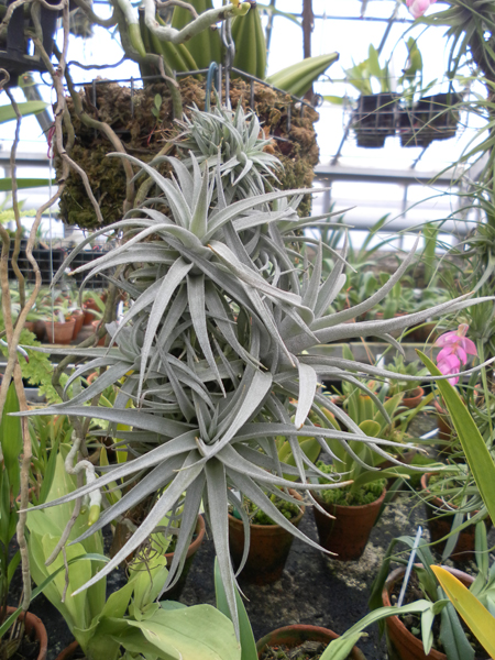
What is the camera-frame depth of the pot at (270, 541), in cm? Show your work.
Edges: (302, 507), (245, 581)
Real span across the line of sight ≈ 16.6 cm
Span in pixels = √((302 − 245)² + (581 − 507)²) = 93 px
Focal length ≈ 530 px
Distance from the camera = focal length × real span / span in pixels = 530 × 16.6 / 93 = 94.6 cm
